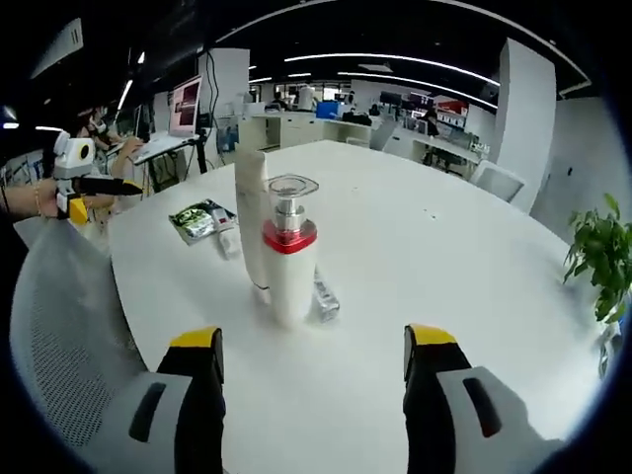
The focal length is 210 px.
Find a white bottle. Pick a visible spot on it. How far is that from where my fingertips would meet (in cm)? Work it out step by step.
Where the fingertips would meet: pixel (330, 323), depth ≈ 12.8 cm
White bottle: pixel (290, 234), depth ≈ 15.9 cm
Ahead = object depth - fingertip depth = 15.9 - 12.8 = 3.1 cm
Right of the fingertips ≈ -2.8 cm
Down from the fingertips ≈ -5.8 cm
Straight-line distance = √(ahead² + right² + down²) = √(3.1² + (-2.8)² + (-5.8)²) = 7.1 cm
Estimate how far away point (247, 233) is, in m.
0.20
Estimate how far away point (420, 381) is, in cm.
6.3
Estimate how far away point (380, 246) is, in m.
0.37
